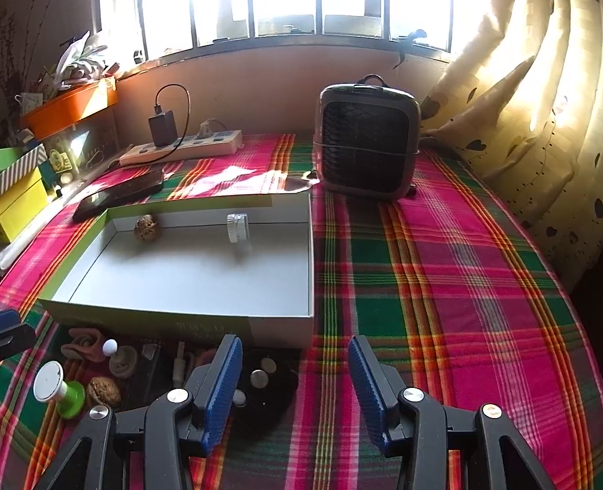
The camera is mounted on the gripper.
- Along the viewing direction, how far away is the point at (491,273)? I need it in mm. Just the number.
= 228
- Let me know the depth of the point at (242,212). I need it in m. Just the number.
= 0.274
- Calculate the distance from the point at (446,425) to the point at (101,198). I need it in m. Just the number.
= 0.476
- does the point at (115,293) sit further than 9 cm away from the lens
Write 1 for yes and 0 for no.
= 1
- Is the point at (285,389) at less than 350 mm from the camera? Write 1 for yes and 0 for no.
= 1
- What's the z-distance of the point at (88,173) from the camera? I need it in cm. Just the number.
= 49.5
